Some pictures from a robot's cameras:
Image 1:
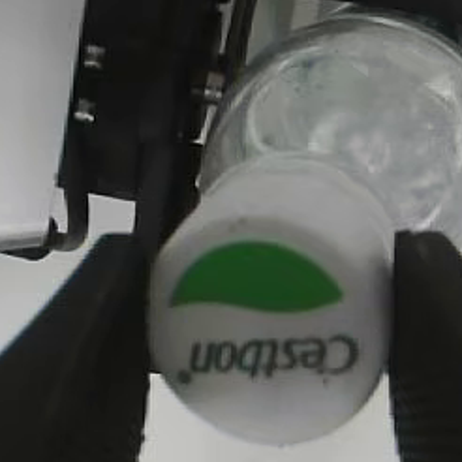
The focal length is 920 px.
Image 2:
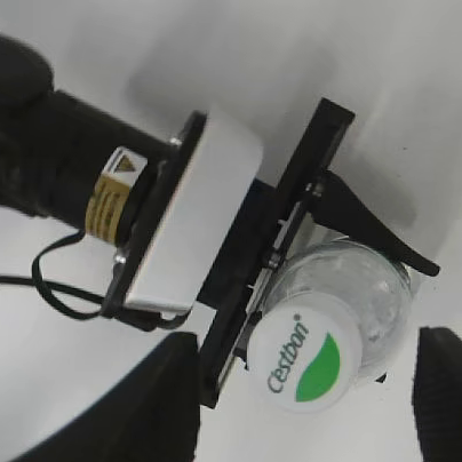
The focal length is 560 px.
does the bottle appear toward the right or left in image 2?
right
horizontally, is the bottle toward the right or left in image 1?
right
